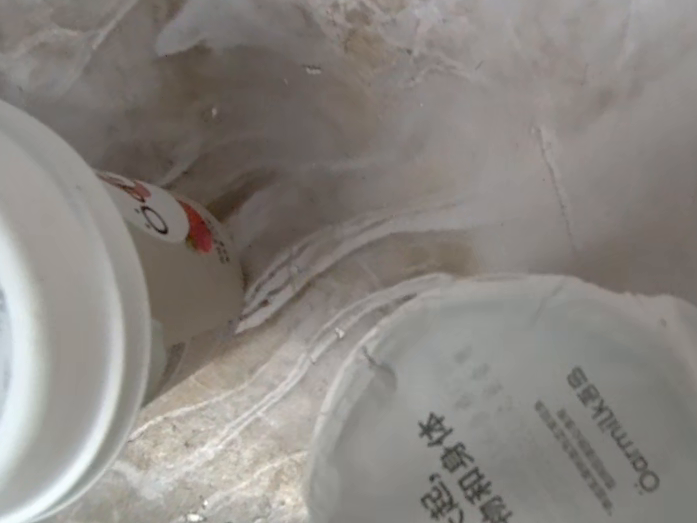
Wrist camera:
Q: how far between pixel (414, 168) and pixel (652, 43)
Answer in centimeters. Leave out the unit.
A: 6.6
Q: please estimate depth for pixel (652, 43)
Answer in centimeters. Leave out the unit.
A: 15.6
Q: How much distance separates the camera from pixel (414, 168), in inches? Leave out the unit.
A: 7.0
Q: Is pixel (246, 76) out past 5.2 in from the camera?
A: Yes.
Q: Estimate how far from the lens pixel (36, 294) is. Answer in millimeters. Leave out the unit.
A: 115
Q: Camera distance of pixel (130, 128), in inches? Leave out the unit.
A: 7.9
